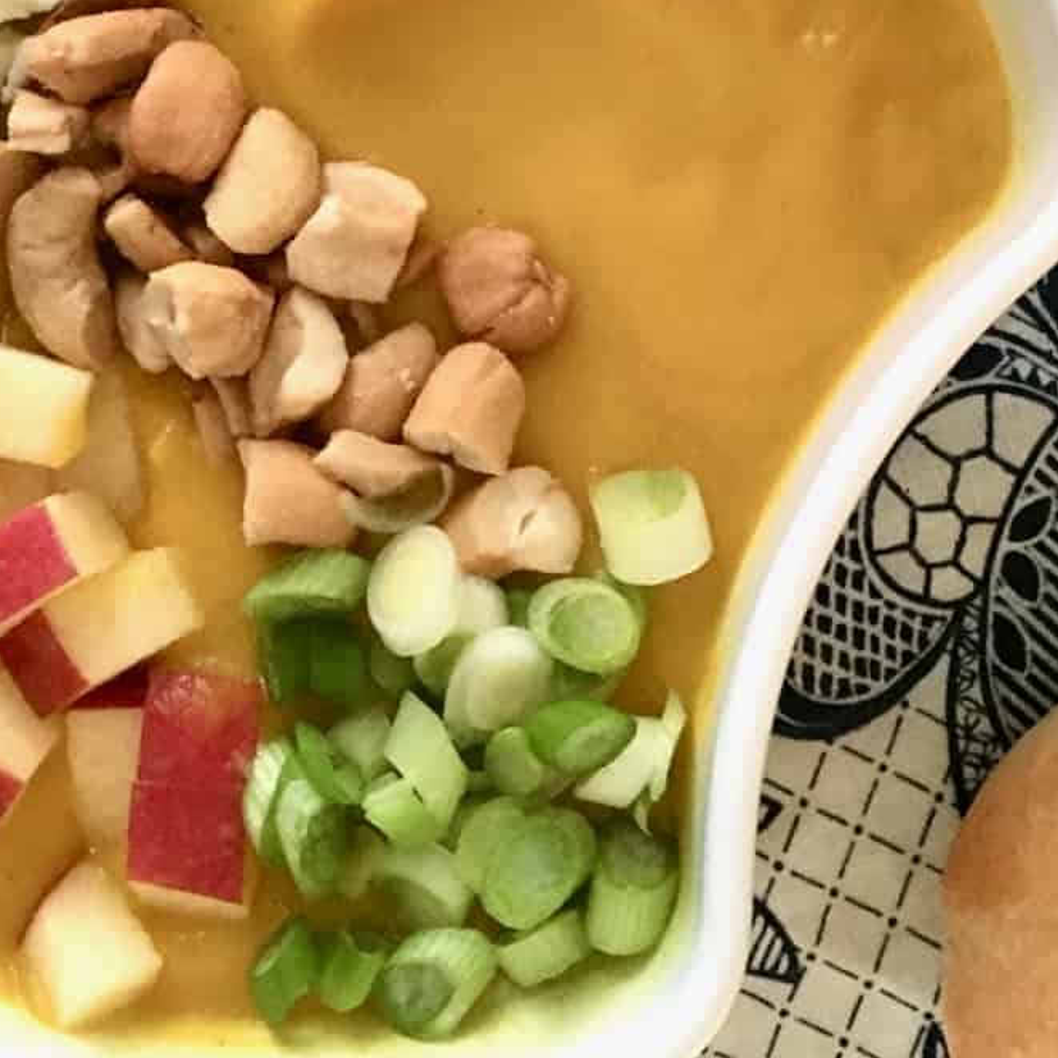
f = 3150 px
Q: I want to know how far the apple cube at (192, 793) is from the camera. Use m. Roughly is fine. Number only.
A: 0.30
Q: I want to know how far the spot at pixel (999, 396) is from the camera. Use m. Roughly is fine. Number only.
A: 0.32
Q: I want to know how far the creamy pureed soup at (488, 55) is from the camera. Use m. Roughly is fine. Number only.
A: 0.31
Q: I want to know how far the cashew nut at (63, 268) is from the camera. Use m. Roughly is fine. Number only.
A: 0.30
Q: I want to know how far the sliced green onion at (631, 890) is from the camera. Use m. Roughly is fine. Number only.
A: 0.31
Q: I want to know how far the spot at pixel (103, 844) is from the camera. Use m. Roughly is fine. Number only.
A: 0.31
